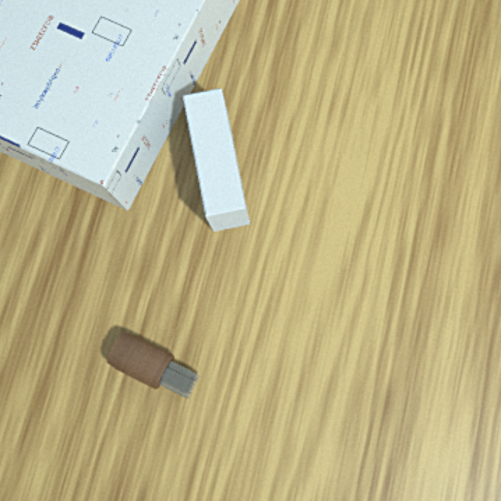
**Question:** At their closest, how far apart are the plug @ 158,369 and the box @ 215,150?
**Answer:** Approx. 6.1 cm

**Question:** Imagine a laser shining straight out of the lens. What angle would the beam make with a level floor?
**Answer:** Approx. 80°

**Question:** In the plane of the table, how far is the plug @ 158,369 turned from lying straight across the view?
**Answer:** Approx. 26°

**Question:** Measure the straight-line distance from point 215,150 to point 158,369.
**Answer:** Approx. 10.4 cm

